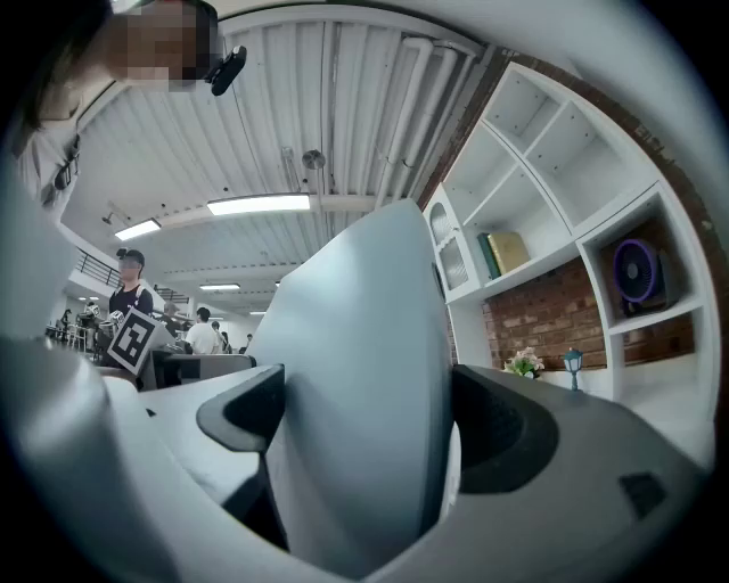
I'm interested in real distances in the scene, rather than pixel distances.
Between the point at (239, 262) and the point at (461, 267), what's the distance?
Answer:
451.8 centimeters.
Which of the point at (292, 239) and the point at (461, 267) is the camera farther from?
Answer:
The point at (292, 239).
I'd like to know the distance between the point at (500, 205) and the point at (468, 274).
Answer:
35.5 centimeters.
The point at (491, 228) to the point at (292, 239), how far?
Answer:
317.9 centimeters.
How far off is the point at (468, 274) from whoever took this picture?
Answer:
75.1 centimeters.
